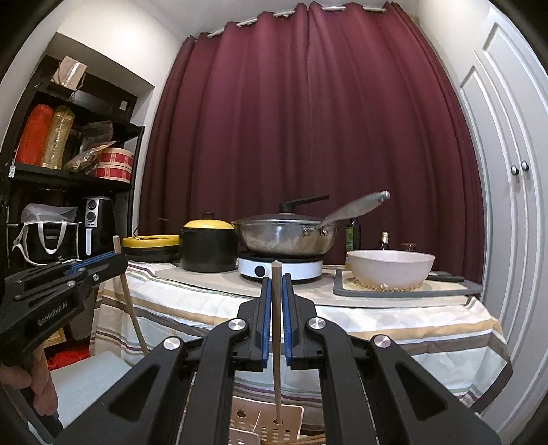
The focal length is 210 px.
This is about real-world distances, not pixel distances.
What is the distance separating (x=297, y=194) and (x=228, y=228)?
0.393m

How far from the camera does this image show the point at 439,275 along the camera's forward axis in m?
0.486

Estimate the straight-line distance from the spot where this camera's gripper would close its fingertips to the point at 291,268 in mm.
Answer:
395

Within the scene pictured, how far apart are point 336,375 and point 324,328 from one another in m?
0.024

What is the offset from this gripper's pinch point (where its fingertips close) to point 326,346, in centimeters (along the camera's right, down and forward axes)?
(1.7, 0.5, -6.5)

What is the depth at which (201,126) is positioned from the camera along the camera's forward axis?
3.365 ft

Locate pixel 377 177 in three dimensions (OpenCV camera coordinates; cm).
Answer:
(44.3, -23.5, 82.4)

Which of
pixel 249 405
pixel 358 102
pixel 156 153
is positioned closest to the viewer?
pixel 249 405

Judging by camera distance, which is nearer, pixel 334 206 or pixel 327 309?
pixel 327 309

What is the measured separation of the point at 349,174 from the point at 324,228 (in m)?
0.462

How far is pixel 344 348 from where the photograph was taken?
6.2 centimetres

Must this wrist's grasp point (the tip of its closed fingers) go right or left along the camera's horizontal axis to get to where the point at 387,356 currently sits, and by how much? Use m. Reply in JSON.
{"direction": "right", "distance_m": 0.037}

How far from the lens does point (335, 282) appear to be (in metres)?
0.524

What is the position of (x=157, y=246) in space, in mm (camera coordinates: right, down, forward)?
(-439, 58, 684)

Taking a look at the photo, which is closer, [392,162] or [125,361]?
[125,361]

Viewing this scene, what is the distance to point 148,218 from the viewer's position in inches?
41.43

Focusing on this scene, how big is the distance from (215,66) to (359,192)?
3.777 feet

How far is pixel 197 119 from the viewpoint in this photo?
3.484 ft

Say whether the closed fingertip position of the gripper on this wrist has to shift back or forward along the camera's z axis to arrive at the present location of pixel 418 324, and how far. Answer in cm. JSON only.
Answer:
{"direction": "forward", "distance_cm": 17.6}

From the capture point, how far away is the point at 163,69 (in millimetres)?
1003

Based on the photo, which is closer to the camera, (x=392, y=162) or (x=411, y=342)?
(x=411, y=342)

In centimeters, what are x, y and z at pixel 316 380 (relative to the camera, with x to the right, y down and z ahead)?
(8.2, 30.6, 34.2)

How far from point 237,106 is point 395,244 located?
1.061 metres

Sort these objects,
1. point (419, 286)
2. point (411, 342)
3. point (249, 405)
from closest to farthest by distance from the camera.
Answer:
point (249, 405) < point (411, 342) < point (419, 286)

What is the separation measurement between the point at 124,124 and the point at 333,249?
4.070 ft

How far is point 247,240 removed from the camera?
0.559m

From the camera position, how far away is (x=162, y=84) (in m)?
1.036
